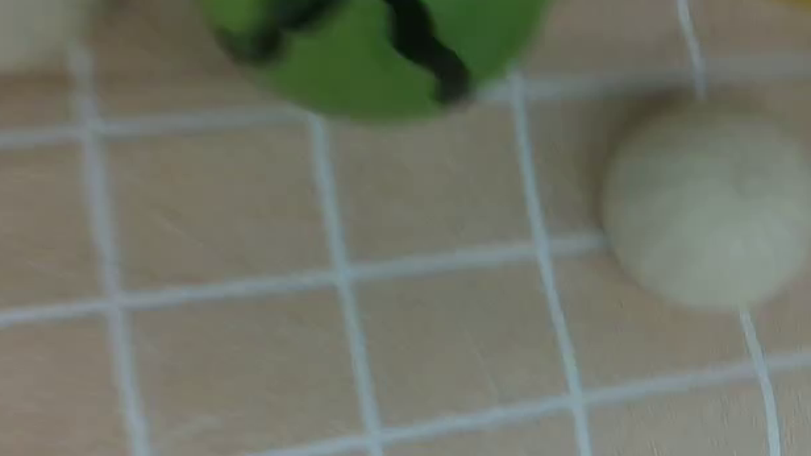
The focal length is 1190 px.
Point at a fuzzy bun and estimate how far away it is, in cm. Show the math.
Location: (710, 202)
Opposite edges: (691, 308), (726, 111)
Size in the image = √((726 − 691)² + (308 − 111)²) = 200 px
Actual size ≈ 4.5 cm
Depth = focal length × actual size / size in the image = 1190 × 4.5 / 200 = 26.8 cm
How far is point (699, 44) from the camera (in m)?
0.298
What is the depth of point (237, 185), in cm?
26.5
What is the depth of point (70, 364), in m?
0.252
